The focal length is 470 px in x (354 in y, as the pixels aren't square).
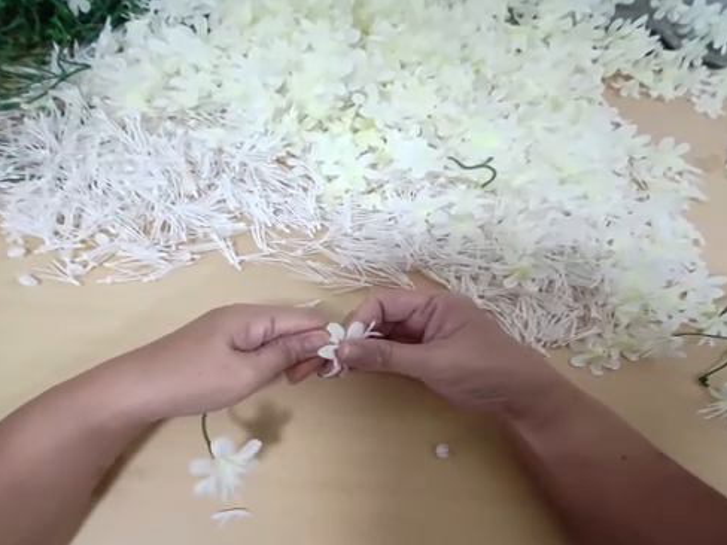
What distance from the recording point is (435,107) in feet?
1.181

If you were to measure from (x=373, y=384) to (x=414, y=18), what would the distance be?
0.332m

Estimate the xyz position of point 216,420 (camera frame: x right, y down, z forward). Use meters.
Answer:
(-0.077, 0.102, 0.225)

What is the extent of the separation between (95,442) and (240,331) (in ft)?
0.276

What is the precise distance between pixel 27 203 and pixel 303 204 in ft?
0.532

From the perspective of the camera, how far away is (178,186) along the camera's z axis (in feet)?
0.989

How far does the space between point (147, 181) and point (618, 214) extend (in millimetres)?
324

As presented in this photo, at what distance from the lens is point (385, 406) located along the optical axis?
24.8 centimetres

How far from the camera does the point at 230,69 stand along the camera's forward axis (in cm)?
31.7

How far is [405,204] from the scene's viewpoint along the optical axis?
1.030 feet

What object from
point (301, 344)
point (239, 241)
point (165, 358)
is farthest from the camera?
point (239, 241)

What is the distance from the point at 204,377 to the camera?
0.579 ft

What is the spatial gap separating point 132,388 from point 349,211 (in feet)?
0.633

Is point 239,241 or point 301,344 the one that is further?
point 239,241

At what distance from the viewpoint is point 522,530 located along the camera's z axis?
0.223 meters

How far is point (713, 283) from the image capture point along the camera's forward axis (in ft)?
1.150

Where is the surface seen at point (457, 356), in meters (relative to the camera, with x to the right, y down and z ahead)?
(0.041, 0.050, 0.207)

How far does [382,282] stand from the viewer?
0.974ft

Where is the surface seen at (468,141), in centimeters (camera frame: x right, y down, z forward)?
(6.8, -11.2, 35.8)

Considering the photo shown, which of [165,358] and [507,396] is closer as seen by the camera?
[165,358]

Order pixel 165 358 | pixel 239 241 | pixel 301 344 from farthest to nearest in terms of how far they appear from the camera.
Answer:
1. pixel 239 241
2. pixel 301 344
3. pixel 165 358

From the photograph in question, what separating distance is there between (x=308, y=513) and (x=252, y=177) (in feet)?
0.867
